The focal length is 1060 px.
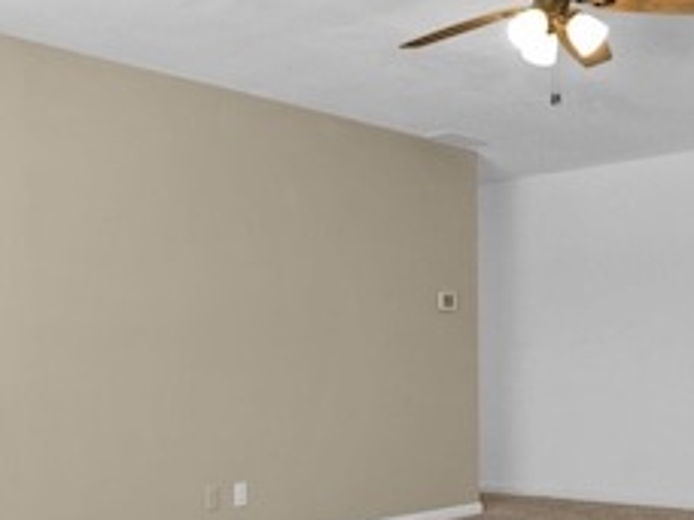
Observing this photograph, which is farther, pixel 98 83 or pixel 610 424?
pixel 610 424

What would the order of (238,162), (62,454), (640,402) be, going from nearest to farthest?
(62,454)
(238,162)
(640,402)

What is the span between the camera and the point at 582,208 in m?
7.58

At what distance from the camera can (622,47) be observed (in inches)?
189

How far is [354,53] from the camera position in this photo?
5009 millimetres

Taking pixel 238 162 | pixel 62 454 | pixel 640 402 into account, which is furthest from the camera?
pixel 640 402

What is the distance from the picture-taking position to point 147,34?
482 centimetres

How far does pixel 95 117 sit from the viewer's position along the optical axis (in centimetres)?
513

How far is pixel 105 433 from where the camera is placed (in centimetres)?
498

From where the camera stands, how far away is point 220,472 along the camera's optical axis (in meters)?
5.37

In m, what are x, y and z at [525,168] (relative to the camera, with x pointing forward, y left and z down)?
(7.59, -1.28, -0.64)

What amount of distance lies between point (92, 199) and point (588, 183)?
12.6 ft

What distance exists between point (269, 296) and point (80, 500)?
58.3 inches

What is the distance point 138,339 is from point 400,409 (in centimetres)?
183

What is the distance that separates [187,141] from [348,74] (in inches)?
34.1

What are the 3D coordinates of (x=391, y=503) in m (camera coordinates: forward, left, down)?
(6.20, -0.27, 1.46)

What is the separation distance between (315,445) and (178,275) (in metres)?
1.24

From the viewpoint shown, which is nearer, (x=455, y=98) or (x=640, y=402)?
(x=455, y=98)

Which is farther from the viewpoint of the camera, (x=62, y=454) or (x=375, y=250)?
(x=375, y=250)

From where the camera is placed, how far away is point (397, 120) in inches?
246

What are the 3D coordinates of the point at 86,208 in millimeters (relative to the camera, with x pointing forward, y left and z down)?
(5033, 1165, -213)

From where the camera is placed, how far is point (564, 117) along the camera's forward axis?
6.12 m

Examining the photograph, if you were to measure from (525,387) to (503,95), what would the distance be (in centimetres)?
286
